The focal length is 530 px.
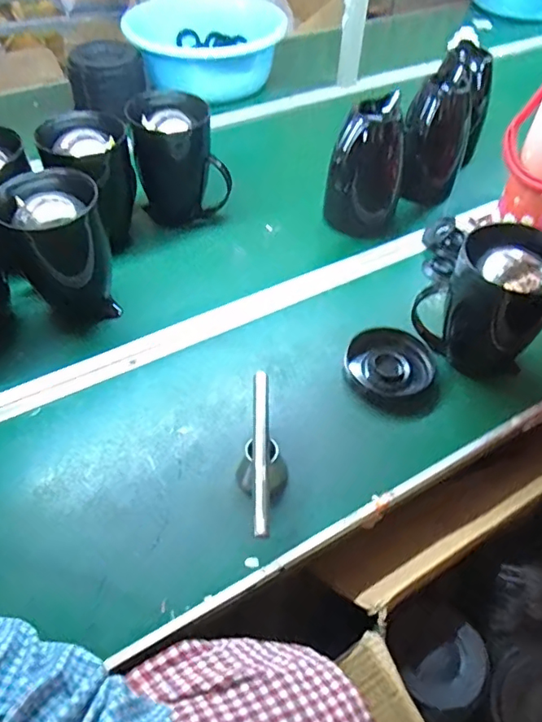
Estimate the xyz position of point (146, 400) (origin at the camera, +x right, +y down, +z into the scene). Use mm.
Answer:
(-166, 52, 704)

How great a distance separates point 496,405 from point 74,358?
0.60 meters

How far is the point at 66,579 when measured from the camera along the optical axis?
0.56m

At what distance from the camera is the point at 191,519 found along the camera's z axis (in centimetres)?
60.7

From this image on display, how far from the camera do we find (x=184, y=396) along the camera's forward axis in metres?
0.71

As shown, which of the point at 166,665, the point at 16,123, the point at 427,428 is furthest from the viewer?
the point at 16,123

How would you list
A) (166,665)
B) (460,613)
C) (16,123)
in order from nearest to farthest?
(166,665) → (460,613) → (16,123)

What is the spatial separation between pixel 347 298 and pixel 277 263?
15.4 cm

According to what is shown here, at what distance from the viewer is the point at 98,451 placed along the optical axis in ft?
2.13

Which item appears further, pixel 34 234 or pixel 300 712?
pixel 34 234

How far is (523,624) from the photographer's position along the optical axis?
2.015 feet

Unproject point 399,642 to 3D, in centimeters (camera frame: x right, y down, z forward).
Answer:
(14.6, 32.2, 60.6)

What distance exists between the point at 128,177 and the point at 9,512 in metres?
0.55

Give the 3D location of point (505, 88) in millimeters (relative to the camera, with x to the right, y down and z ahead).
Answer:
(624, -725, 1411)

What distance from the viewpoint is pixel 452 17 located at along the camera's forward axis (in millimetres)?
1404

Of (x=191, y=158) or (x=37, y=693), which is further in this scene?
(x=191, y=158)

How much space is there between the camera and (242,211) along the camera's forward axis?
3.093 feet

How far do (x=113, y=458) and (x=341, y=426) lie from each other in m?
0.29

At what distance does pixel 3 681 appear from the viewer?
0.965 feet

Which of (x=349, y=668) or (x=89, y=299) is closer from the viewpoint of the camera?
(x=349, y=668)

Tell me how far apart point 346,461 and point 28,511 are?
377 millimetres

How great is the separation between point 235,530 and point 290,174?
0.68 metres

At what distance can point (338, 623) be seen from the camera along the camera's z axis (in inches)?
27.86
